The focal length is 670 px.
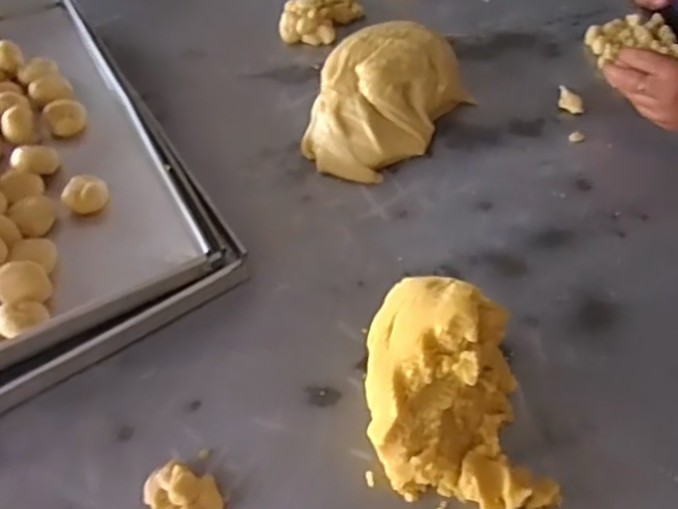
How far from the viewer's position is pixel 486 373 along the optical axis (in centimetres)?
52.2

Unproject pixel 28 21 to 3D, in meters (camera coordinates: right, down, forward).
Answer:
(-0.377, -0.287, 0.877)

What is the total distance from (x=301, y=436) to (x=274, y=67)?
1.516 feet

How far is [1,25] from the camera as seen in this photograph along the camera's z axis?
87.2 cm

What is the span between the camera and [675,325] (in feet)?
1.818

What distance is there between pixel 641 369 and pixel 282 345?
1.001 ft

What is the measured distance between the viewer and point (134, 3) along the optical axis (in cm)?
94.5

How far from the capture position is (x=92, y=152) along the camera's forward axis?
28.42 inches

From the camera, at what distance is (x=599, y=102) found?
2.358 feet

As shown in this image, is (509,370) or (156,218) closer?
(509,370)

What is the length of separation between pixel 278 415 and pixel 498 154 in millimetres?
347

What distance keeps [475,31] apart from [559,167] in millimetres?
242

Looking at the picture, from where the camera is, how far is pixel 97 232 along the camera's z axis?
0.652m

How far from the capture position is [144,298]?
59.7cm

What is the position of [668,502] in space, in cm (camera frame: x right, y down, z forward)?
(24.0, 18.1, 47.1)

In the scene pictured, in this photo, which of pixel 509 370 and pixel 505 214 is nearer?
pixel 509 370

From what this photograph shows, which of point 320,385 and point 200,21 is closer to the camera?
point 320,385

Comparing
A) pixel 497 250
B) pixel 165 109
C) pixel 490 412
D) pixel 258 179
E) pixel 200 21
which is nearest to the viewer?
pixel 490 412

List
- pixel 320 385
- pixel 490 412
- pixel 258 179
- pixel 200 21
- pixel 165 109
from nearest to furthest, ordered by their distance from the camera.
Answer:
pixel 490 412 → pixel 320 385 → pixel 258 179 → pixel 165 109 → pixel 200 21

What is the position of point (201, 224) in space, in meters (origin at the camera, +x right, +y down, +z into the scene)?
(-0.123, -0.029, 0.641)

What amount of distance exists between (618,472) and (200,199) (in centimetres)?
43.6

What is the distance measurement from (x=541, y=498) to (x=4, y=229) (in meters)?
0.496

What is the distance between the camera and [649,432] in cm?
50.4
